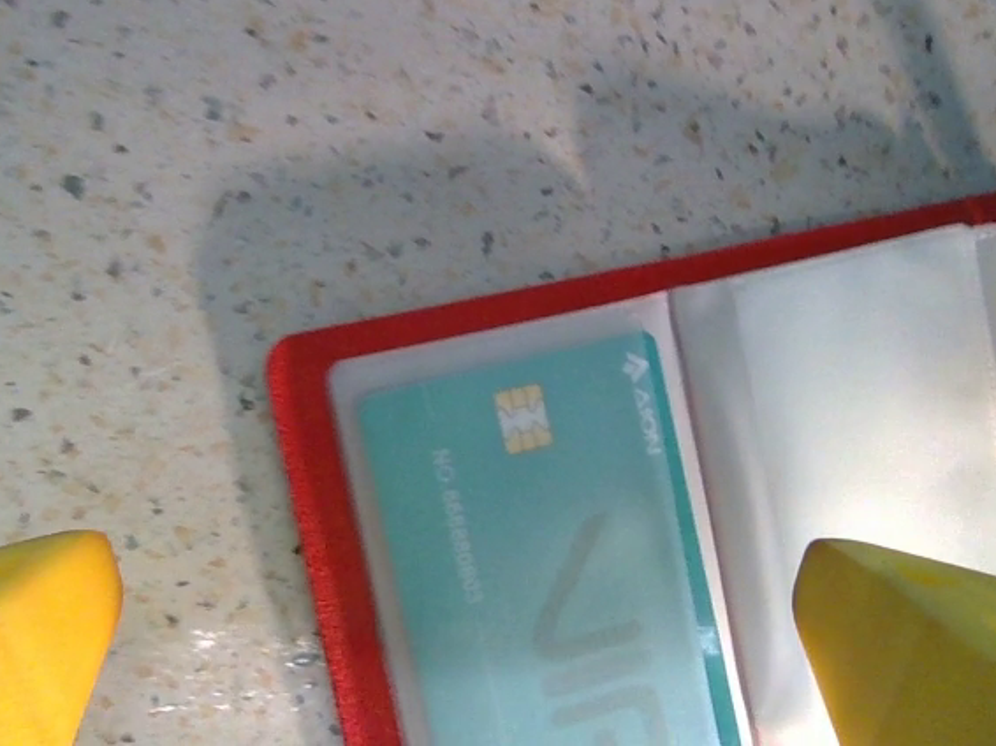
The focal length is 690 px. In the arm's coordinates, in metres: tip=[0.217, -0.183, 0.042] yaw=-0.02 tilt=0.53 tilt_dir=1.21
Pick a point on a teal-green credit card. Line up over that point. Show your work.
Teal-green credit card: pixel (551, 570)
Spot straight below the gripper: (429, 527)
Error right in the picture ≈ 0.021 m
Error up in the picture ≈ -0.009 m
Picture right, in the arm's axes = (cos(yaw), sin(yaw)) = (cos(-0.02), sin(-0.02)) = (1.000, -0.020)
Picture up, in the arm's axes = (-sin(yaw), cos(yaw)) = (0.020, 1.000)
Move = error right * picture right + error up * picture up = 0.021 * (1.000, -0.020) + (-0.009) * (0.020, 1.000) = (0.021, -0.009) m
Target = tip + move = (0.217, -0.183) + (0.021, -0.009) = (0.238, -0.192) m
Distance to move = sqrt(0.021^2 + (-0.009)^2) = 0.023 m
Lined up already (within 0.02 m)? 0.023 >= 0.02, so no
